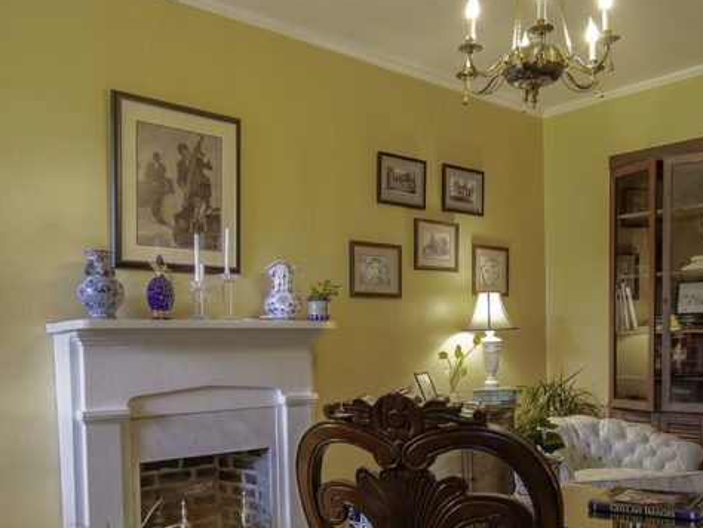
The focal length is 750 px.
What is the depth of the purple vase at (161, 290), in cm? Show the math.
Edge pixels: (159, 254), (159, 318)
Physical size ≈ 27.3 cm
Size in pixels = 318 - 254 = 64 px
Distance = focal length · physical size / size in pixels = 750 · 27.3 / 64 = 319.9 cm
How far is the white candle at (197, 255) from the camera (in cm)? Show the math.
Edge pixels: (197, 232), (199, 284)
Physical size ≈ 23.1 cm
Size in pixels = √((199 - 197)² + (284 - 232)²) = 52 px
Distance = focal length · physical size / size in pixels = 750 · 23.1 / 52 = 333.2 cm
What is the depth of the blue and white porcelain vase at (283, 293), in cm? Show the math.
Edge pixels: (280, 259), (280, 319)
Physical size ≈ 29.2 cm
Size in pixels = 319 - 259 = 60 px
Distance = focal length · physical size / size in pixels = 750 · 29.2 / 60 = 365.0 cm
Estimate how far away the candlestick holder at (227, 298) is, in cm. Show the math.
Edge pixels: (228, 272), (229, 319)
Physical size ≈ 21.9 cm
Size in pixels = √((229 - 228)² + (319 - 272)²) = 47 px
Distance = focal length · physical size / size in pixels = 750 · 21.9 / 47 = 349.5 cm
